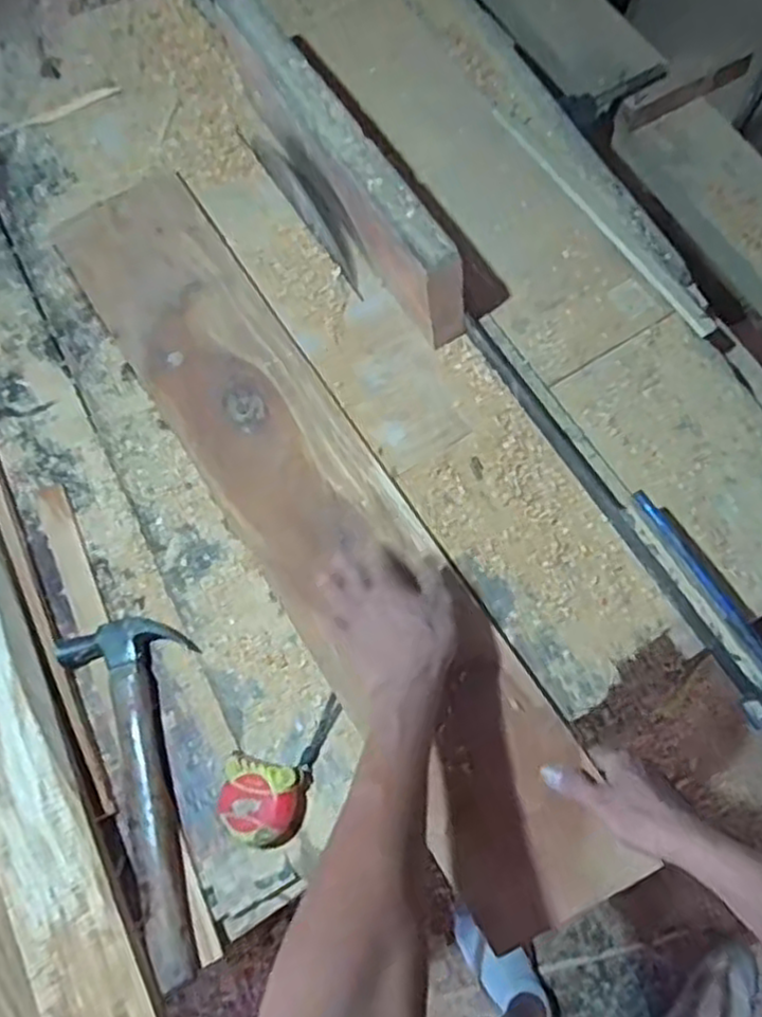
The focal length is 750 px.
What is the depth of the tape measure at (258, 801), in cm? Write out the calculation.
Opposite edges: (272, 763), (253, 848)
Real size ≈ 8.0 cm
Apparent size = √((272 - 253)² + (848 - 763)²) = 87 px
Depth = focal length · real size / apparent size = 750 · 8.0 / 87 = 69.0 cm
